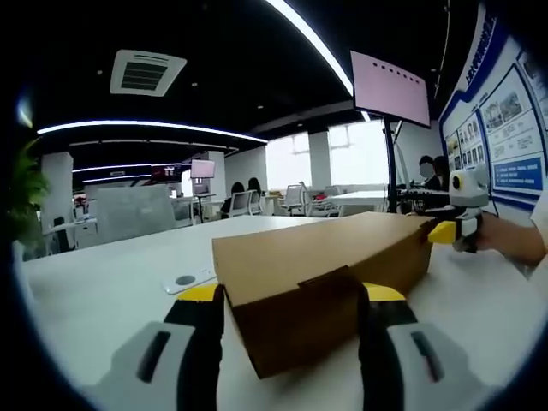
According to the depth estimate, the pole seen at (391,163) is 89.0cm from the camera.
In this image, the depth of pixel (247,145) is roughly 588.9cm.
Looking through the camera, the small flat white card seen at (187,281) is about 27.0cm away.
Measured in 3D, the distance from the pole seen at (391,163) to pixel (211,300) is 107.1cm.
